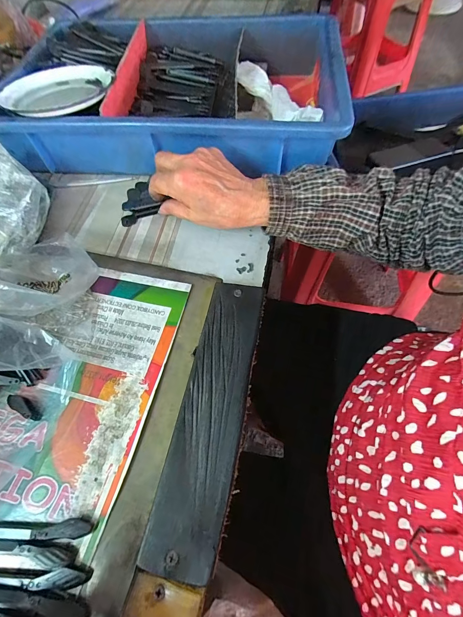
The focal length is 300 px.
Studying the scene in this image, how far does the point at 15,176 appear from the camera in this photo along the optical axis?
31.2 cm

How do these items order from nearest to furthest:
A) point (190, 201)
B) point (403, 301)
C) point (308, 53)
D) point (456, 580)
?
point (456, 580), point (190, 201), point (308, 53), point (403, 301)

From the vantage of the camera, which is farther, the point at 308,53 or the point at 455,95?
the point at 455,95

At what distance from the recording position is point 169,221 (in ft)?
1.17

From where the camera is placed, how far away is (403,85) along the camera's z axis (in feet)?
5.32

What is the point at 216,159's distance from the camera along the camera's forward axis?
30.9 centimetres

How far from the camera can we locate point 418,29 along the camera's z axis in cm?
137.3

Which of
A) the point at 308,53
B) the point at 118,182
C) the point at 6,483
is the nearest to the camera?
the point at 6,483

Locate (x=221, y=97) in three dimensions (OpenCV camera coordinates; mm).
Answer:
(-18, -338, 486)

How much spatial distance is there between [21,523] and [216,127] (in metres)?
0.39

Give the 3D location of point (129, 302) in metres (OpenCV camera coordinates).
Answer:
(-0.104, -0.006, 0.304)

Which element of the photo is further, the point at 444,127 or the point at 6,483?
the point at 444,127

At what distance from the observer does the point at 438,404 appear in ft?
0.72

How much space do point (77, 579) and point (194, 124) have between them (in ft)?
1.31

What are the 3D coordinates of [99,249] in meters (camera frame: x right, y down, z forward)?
(-0.152, -0.068, 0.342)

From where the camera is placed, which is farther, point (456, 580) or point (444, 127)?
point (444, 127)

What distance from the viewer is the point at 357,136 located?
596 mm

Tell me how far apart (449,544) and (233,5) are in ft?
3.64

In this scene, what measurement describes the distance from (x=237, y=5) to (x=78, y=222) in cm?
82.0

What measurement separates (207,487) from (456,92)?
2.604 ft

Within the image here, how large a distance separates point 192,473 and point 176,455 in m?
0.02

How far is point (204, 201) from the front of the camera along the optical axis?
0.976ft

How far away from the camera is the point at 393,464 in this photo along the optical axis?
256 mm
